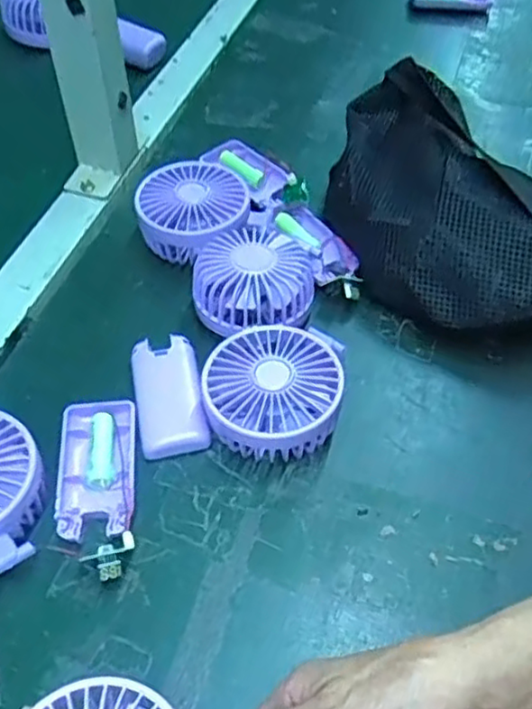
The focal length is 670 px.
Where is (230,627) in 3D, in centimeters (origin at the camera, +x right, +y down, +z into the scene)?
(-2.0, 15.0, 35.6)

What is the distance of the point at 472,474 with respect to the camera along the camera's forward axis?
41.3cm

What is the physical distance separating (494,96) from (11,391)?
22.22 inches

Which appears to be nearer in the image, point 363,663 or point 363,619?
point 363,663

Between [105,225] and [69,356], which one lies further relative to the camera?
[105,225]

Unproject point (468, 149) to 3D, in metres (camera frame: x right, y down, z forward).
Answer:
(0.150, -0.151, 0.502)

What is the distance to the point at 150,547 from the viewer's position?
1.265 ft

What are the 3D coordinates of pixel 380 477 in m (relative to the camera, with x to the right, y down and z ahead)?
(0.072, 0.078, 0.413)

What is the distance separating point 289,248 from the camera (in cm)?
49.4

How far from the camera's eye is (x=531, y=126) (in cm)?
67.6

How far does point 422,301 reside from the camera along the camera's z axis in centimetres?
47.1

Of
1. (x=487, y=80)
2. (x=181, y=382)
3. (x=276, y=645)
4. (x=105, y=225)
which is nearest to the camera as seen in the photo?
(x=276, y=645)

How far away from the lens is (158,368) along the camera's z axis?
0.452 metres

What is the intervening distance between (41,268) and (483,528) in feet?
1.238

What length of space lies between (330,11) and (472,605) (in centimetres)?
70.5

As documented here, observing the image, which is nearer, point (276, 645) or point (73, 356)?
point (276, 645)

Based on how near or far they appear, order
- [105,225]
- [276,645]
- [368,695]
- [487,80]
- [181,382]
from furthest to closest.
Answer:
1. [487,80]
2. [105,225]
3. [181,382]
4. [276,645]
5. [368,695]

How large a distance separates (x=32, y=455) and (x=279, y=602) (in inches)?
6.46

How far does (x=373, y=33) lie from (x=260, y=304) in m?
0.487

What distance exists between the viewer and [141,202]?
53.2 centimetres

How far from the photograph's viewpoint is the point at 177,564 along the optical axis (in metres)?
0.379

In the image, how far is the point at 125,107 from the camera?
1.893ft

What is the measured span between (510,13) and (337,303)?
55.3cm
